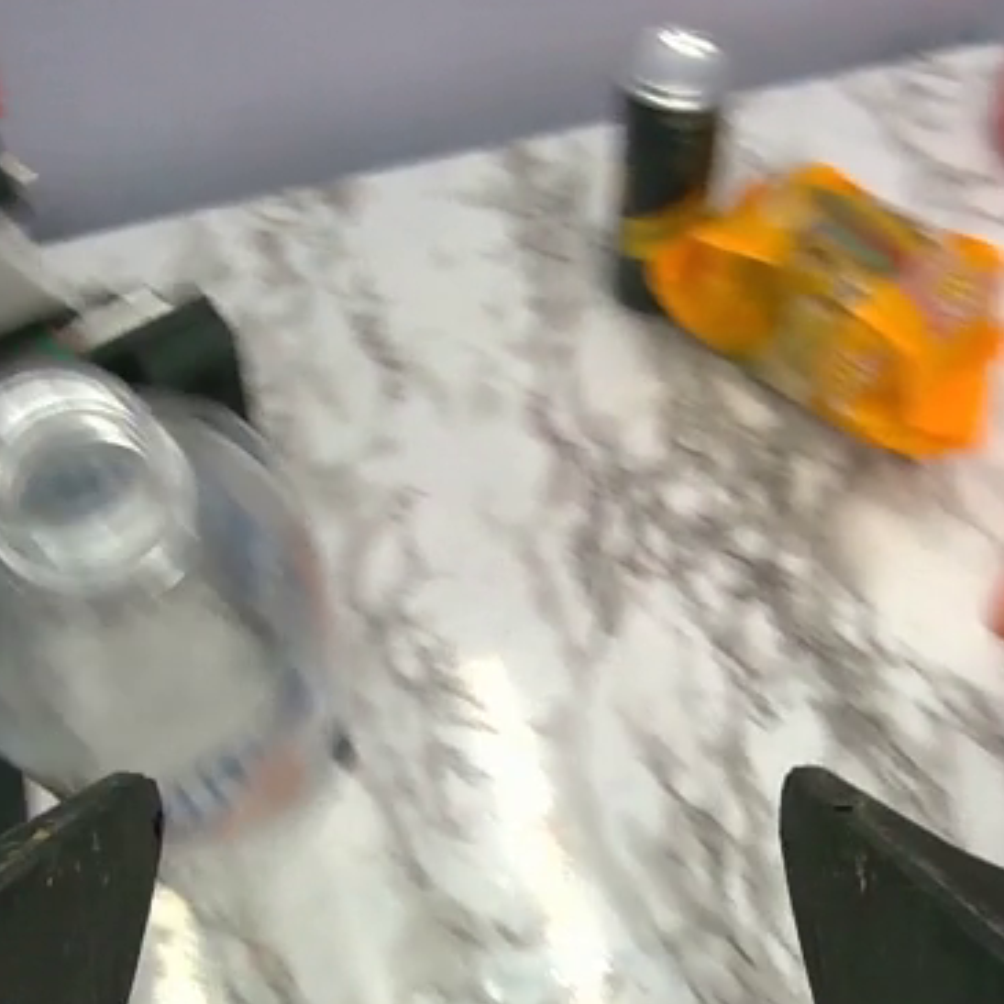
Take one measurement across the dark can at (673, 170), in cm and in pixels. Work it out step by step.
Physical size ≈ 4.7 cm
Edge pixels: (621, 164), (711, 175)
Size in pixels = √((711 − 621)² + (175 − 164)²) = 91 px
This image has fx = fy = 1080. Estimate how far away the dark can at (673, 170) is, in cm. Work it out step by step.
Depth = focal length × physical size / size in pixels = 1080 × 4.7 / 91 = 55.8 cm
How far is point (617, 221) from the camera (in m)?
0.591
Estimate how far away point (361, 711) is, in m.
0.535
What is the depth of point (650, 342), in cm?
63.2
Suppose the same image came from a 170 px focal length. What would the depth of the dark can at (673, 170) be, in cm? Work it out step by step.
Depth = focal length × physical size / size in pixels = 170 × 4.7 / 91 = 8.8 cm
